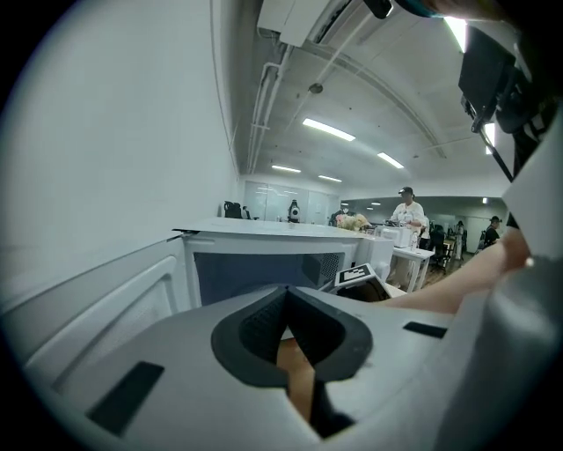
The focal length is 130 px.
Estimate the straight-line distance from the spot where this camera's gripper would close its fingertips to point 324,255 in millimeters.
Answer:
243

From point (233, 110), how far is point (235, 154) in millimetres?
1364

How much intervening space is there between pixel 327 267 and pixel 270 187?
5.362 meters

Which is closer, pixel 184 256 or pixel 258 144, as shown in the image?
pixel 184 256

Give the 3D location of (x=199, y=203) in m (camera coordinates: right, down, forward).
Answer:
(-0.780, -0.181, 1.102)

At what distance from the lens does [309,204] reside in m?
5.621

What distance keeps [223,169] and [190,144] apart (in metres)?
1.410

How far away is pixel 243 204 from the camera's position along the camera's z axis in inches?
205.70

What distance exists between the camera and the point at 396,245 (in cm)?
139.3

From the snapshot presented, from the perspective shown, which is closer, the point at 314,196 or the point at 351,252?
the point at 351,252

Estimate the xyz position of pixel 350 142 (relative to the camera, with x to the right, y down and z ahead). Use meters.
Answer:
(2.193, -2.668, 3.694)

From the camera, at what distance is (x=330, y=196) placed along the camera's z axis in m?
5.789

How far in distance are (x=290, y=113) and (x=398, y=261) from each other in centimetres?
394.8

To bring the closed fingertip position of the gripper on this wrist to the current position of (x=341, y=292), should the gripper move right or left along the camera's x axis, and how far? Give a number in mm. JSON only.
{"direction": "right", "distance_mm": 81}

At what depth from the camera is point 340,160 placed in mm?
5155

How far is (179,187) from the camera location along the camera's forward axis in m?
0.694

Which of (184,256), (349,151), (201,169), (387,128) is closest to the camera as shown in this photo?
(184,256)

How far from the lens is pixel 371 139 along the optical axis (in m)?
3.226

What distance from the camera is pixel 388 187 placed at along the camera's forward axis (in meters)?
4.558

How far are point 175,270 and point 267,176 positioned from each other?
18.443 feet

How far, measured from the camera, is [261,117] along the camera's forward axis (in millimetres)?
2088

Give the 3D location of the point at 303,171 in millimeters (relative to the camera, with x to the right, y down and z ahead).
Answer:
(884, -2279, 5536)

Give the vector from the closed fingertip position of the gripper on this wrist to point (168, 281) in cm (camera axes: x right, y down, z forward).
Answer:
(-13.5, 1.1, 0.3)

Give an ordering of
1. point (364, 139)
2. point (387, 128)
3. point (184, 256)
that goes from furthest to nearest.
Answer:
point (364, 139) → point (387, 128) → point (184, 256)

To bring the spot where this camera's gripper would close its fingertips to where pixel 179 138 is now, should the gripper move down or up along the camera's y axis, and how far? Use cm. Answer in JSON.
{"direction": "up", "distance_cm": 54.8}

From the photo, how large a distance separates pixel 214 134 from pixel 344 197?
580.4 cm

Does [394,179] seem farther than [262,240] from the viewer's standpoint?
Yes
